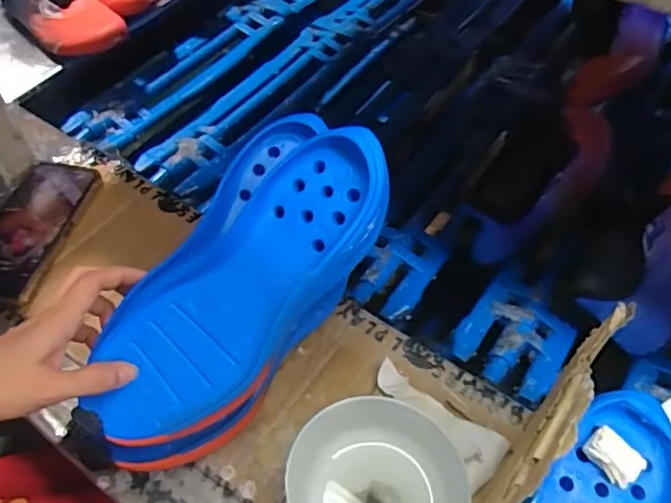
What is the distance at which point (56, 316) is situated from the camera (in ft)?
1.200

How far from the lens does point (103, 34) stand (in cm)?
69.2

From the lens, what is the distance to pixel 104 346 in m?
0.387

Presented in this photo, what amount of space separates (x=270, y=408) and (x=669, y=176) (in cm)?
47.3

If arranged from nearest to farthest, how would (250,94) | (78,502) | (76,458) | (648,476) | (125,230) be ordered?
(648,476), (76,458), (78,502), (125,230), (250,94)

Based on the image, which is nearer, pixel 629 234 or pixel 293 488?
pixel 293 488

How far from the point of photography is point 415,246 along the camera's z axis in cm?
58.4

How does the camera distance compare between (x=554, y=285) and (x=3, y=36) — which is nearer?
(x=554, y=285)

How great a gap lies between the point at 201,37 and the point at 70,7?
20.3cm

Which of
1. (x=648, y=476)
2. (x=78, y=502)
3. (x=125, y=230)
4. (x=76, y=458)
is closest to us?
(x=648, y=476)

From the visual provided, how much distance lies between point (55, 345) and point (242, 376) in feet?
0.398

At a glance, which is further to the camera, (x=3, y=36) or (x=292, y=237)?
(x=3, y=36)

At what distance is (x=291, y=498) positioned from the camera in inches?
13.93

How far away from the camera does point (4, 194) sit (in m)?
0.588

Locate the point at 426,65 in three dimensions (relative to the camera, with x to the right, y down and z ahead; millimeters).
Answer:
(124, -253, 779)

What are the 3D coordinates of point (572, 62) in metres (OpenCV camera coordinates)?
(0.310, -0.248, 0.759)

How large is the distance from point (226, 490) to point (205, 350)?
0.111 metres

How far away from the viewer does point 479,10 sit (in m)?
0.875

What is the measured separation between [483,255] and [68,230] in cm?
40.8

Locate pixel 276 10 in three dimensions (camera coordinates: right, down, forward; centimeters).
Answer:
(-9.4, -37.8, 89.1)

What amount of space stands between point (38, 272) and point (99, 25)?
0.359m

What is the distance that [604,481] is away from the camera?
0.352 m

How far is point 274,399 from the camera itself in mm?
452
